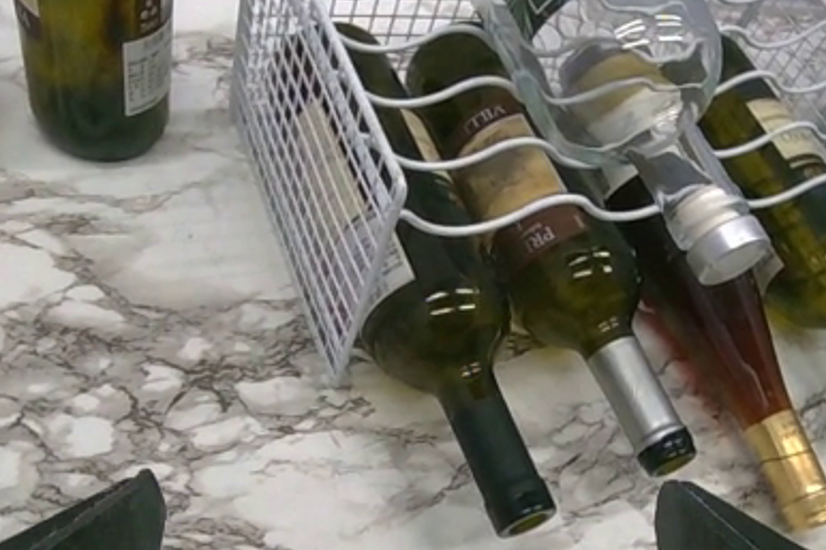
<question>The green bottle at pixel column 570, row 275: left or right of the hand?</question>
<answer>Right</answer>
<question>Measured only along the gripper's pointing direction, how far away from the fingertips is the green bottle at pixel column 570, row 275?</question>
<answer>Around 24.2 cm</answer>
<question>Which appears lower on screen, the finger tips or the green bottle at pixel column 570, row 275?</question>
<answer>The finger tips</answer>
